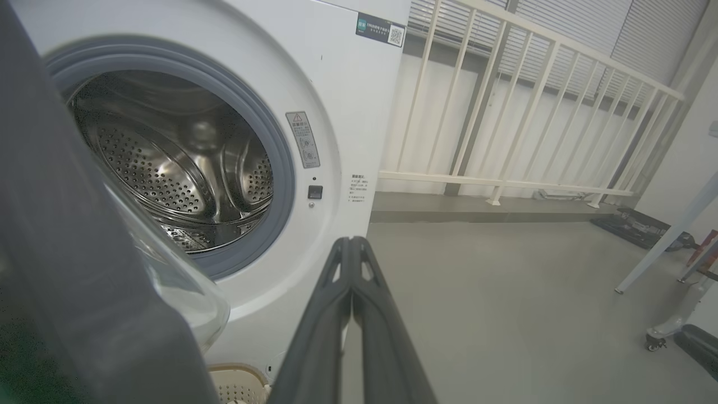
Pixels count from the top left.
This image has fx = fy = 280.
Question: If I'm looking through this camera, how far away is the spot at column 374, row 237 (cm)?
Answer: 118.4

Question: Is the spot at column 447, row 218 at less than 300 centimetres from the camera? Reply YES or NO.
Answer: YES

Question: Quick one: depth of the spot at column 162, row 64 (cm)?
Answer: 27.9

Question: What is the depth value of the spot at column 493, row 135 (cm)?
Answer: 143.3

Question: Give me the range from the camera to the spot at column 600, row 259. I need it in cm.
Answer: 129.4

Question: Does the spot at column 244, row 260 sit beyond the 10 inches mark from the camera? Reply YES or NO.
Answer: YES

